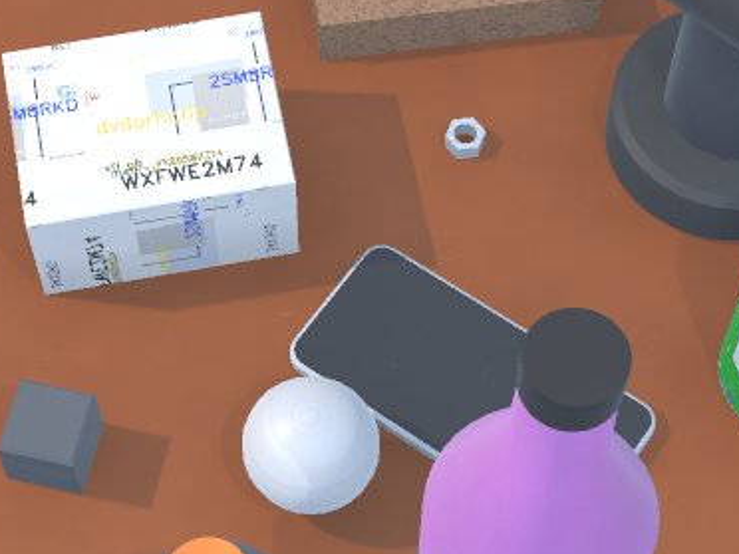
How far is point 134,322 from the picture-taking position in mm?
905

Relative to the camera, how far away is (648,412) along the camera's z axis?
0.88 metres

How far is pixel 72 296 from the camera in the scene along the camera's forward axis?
2.988ft

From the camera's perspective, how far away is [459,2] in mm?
950

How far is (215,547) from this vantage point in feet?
2.33

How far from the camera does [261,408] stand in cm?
83.5

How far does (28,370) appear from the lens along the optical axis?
2.932 feet

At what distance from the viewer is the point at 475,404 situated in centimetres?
87.9

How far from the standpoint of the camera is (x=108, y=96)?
2.907 ft
